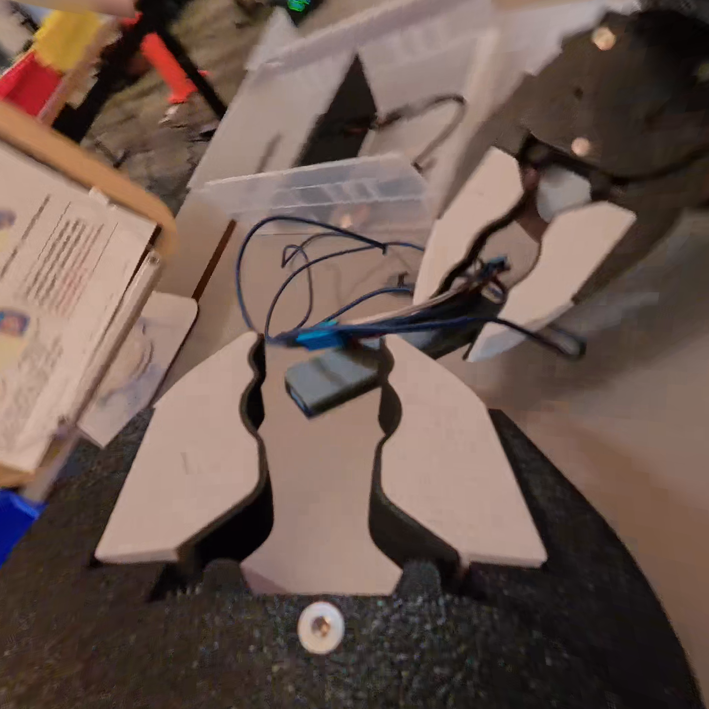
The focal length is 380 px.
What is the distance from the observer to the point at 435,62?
0.431 m

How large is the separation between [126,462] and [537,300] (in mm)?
182

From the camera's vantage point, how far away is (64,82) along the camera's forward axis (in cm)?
132.7

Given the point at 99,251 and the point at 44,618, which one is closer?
the point at 44,618

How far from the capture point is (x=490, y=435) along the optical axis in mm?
86

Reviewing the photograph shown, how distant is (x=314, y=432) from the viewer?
342 mm

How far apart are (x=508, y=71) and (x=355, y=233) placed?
0.233 metres

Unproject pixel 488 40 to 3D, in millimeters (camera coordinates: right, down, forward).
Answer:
(126, -302, 387)

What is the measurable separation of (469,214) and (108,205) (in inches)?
15.31

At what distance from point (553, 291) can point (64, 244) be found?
438 millimetres

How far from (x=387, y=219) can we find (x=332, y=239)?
0.079 meters

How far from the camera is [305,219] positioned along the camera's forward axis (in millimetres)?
437

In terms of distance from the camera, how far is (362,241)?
1.378ft

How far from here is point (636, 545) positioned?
223 mm

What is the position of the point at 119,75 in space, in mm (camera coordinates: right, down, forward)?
(-989, -1165, 1547)

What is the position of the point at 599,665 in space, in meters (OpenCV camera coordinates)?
(0.032, 0.040, 0.050)

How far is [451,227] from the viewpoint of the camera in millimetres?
205

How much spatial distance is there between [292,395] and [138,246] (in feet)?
1.130

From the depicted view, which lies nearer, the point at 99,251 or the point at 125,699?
the point at 125,699

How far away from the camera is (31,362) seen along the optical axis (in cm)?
33.7
